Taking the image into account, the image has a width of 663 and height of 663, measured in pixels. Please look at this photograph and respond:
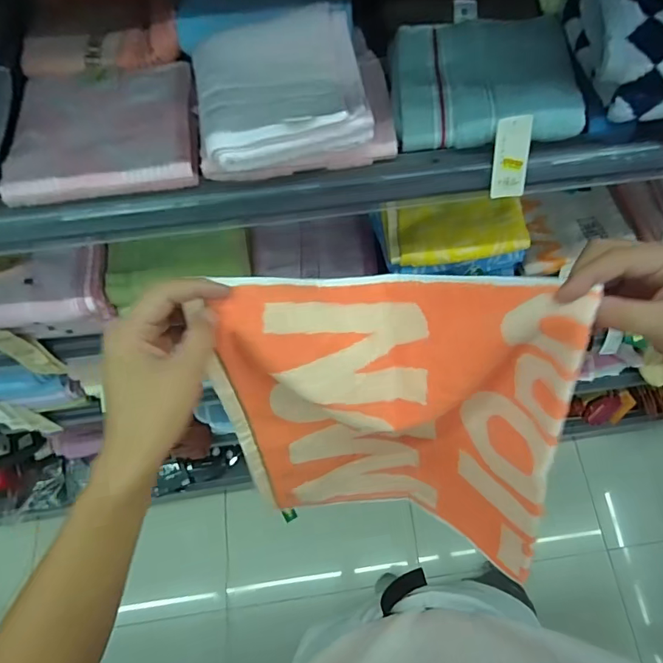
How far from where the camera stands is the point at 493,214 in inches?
24.02

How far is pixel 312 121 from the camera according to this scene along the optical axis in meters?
0.443

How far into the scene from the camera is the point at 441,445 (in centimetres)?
49.0

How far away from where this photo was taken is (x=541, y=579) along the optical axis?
147.3cm

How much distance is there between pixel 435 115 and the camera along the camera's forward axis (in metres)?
0.471

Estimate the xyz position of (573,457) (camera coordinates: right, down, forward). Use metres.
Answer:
(0.915, 0.477, 1.553)

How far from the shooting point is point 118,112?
552mm

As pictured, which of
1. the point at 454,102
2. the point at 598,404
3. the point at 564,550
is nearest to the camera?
the point at 454,102

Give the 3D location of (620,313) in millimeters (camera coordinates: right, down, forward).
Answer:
(183, -10, 269)

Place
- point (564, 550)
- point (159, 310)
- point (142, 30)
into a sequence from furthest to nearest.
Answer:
point (564, 550)
point (142, 30)
point (159, 310)

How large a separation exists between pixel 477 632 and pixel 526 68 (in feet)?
1.860

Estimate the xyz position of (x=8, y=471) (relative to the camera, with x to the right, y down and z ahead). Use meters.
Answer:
(-0.947, 0.434, 1.459)

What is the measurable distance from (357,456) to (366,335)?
0.194 m

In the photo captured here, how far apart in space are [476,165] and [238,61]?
0.257 metres

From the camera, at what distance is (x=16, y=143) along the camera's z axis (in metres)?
0.547

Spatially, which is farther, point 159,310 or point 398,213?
point 398,213

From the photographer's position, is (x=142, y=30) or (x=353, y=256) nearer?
(x=142, y=30)

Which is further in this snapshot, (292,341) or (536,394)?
(292,341)

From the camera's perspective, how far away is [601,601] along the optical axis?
4.253 ft

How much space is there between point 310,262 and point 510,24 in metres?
0.385

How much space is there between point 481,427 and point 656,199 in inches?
20.23

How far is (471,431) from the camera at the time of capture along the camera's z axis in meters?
0.439

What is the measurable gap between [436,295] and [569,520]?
66.34 inches
